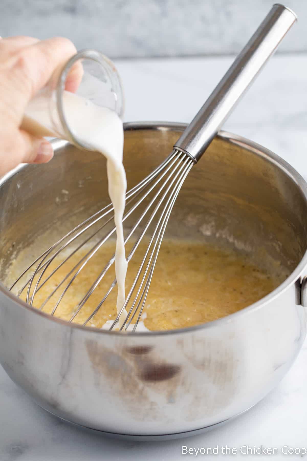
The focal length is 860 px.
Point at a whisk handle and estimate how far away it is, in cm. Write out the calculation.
Pixel: (236, 81)
Opposite edges: (186, 152), (287, 8)
Apparent size = √((287 − 186)² + (152 − 8)²) = 176 px
True size ≈ 11.5 cm
Distance = focal length × true size ÷ apparent size = 860 × 11.5 ÷ 176 = 56.2 cm
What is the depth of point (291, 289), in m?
0.455
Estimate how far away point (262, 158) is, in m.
0.592
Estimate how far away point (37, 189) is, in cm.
61.8
